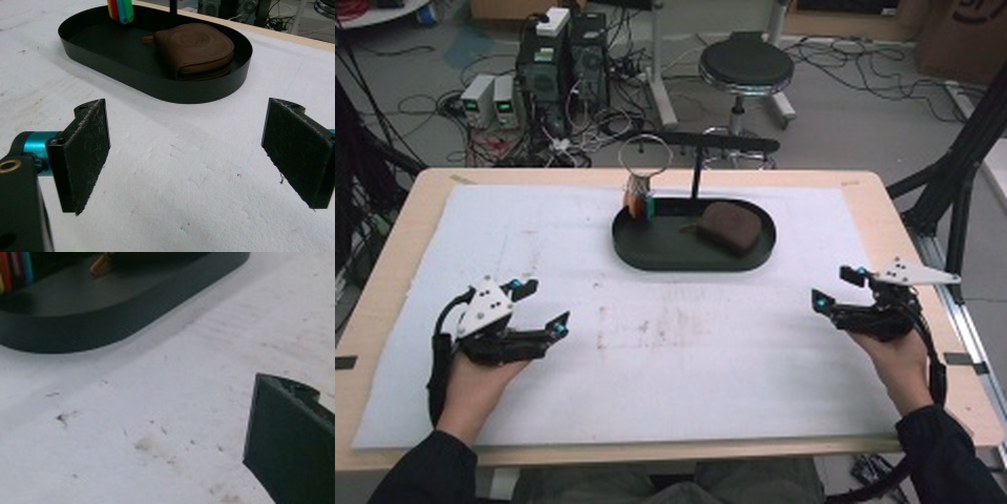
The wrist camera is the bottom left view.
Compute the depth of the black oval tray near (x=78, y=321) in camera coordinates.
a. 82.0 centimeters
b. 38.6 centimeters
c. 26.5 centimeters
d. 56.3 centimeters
c. 26.5 centimeters
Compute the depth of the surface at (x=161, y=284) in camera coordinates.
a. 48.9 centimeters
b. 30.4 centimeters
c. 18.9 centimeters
b. 30.4 centimeters
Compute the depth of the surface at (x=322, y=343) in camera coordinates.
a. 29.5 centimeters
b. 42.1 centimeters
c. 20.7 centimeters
a. 29.5 centimeters
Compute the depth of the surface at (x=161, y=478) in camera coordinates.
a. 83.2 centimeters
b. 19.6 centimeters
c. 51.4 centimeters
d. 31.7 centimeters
b. 19.6 centimeters
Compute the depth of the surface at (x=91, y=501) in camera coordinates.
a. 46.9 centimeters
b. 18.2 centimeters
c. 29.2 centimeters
b. 18.2 centimeters
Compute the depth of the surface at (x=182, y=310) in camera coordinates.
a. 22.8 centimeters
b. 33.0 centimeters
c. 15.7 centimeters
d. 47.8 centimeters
b. 33.0 centimeters
